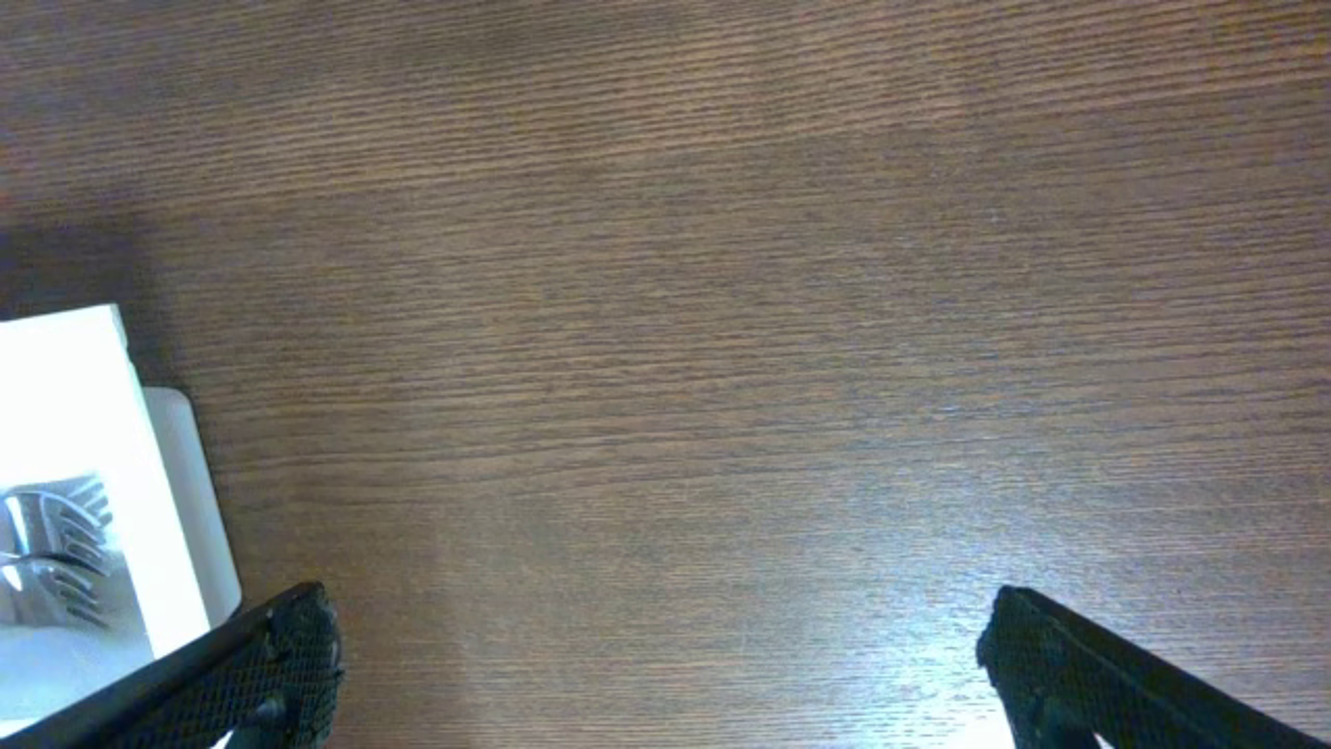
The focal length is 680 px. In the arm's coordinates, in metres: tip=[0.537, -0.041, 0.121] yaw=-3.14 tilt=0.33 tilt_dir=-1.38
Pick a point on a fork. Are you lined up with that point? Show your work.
Fork: at (48, 527)
Where the gripper would land: (685, 437)
Offset right in the picture ≈ -0.219 m
Offset up in the picture ≈ -0.036 m
Picture right, in the arm's axes = (cos(yaw), sin(yaw)) = (cos(-3.14), sin(-3.14)) = (-1.000, -0.002)
Picture up, in the arm's axes = (-sin(yaw), cos(yaw)) = (0.002, -1.000)
Move = offset right × picture right + offset up × picture up = -0.219 × (-1.000, -0.002) + (-0.036) × (0.002, -1.000) = (0.219, 0.036) m
Target = tip + move = (0.537, -0.041) + (0.219, 0.036) = (0.756, -0.005) m
Distance to move = √(0.219² + 0.036²) = 0.222 m
Lined up (within 0.02 m)? 0.222 ≥ 0.02, so no
